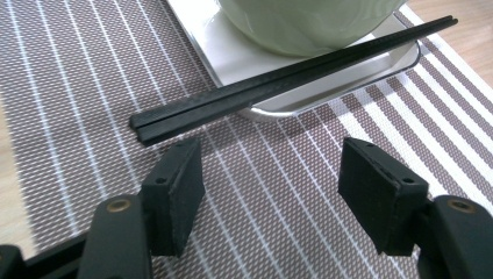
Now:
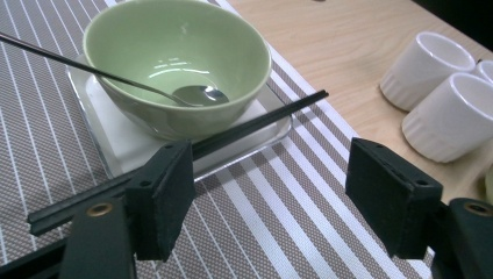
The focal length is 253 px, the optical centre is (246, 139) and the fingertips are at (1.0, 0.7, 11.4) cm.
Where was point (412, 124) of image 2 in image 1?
out of view
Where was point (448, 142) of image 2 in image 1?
out of view
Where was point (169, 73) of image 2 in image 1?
out of view
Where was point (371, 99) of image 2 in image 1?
[488, 39]
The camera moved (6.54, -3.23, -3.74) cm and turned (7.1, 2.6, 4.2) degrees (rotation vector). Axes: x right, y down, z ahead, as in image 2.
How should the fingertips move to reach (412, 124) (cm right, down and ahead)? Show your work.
Match in image 1: out of view, so can't triangulate
Estimated depth ≈ 25.4 cm
Right of the camera = (x - centre x) · depth / focal length = (412 - 246) · 25.4 / 253 = 16.7 cm
Down from the camera = (y - centre y) · depth / focal length = (124 - 139) · 25.4 / 253 = -1.5 cm
Offset = (right, down, depth) - fingertips = (16.7, -1.5, 25.4) - (1.0, 0.7, 11.4) = (15.7, -2.2, 14.0) cm
Between the fingers? no
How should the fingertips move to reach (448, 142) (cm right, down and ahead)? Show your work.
Match in image 1: out of view, so can't triangulate
Estimated depth ≈ 23.1 cm
Right of the camera ≈ 18.6 cm
Down from the camera ≈ 0.3 cm
Offset = (right, down, depth) - fingertips = (18.6, 0.3, 23.1) - (1.0, 0.7, 11.4) = (17.6, -0.4, 11.7) cm
Between the fingers? no
